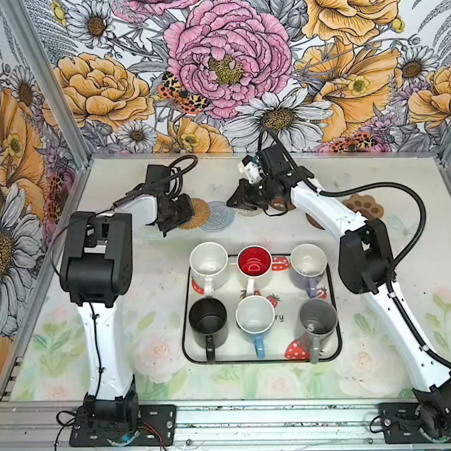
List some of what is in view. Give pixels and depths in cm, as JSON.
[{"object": "red inside white mug", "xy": [254, 262], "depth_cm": 96.5}, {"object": "strawberry print serving tray", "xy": [278, 321], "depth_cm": 89.2}, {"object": "lavender mug", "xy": [308, 264], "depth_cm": 96.6}, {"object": "black mug", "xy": [207, 319], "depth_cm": 87.5}, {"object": "grey mug", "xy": [317, 319], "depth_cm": 86.0}, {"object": "blue handled white mug", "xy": [255, 315], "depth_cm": 85.9}]
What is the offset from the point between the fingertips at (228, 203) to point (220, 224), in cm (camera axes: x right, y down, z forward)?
-2.2, 5.9, 1.2
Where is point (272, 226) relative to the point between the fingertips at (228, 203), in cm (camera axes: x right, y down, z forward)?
12.3, 6.3, 1.6
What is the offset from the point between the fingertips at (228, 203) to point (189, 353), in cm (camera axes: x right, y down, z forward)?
-7.1, 31.8, -22.6
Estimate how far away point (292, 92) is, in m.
1.116
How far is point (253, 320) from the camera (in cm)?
86.8
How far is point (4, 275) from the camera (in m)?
0.882
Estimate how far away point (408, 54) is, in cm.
102.4
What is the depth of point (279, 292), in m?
0.934
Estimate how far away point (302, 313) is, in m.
0.790
